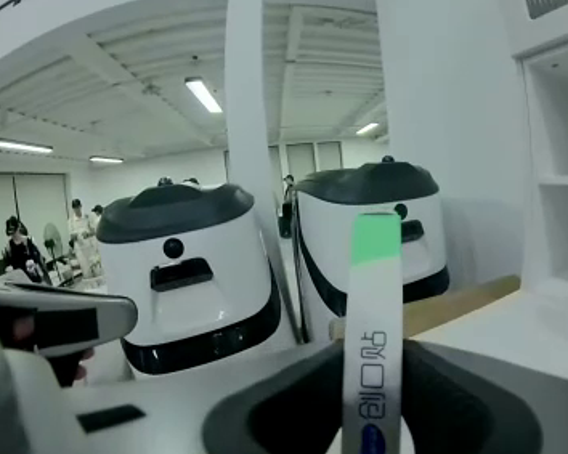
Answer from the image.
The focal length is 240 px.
**Question:** Not the pixel distance, the real one: how far is the slim green-and-white packet near 373,339 from the spot at 183,222? Give it in millimetres.
**Answer:** 681 mm

**Question:** How far away from the viewer does the slim green-and-white packet near 373,339 sit? Give it in millimetres.
**Answer:** 89 mm

**Question:** I'd like to know the distance between the spot at 252,122 and the spot at 209,133. Give it in millimetres.
**Answer:** 3920 mm

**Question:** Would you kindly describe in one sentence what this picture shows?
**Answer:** A dark gripper holds a slim white packet with a green end in a bright white room, with two rounded white machines with dark tops behind it and several people in the background at the left.

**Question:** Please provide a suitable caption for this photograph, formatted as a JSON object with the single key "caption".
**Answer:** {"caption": "A gripper holds a slim packet in front of two white machines with dark tops"}

**Question:** Is the spot at 183,222 located more distant from the camera compared to the spot at 252,122? Answer yes or no.
**Answer:** no

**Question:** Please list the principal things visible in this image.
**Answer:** Gripper, slim packet, two white machines, people, ceiling lights, shelves

